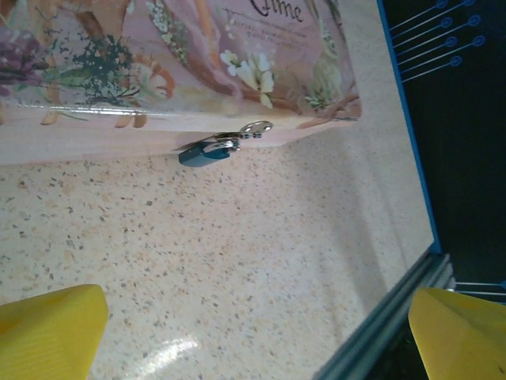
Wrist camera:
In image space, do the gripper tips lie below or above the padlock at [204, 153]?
Below

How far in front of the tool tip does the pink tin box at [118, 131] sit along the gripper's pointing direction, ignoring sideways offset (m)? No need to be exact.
0.05 m

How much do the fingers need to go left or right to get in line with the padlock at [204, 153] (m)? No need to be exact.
Left: 0.03 m

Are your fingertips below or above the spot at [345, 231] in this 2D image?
Below

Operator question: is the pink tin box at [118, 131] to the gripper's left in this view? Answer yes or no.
Yes

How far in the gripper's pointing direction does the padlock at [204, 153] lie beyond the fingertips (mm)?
111 mm

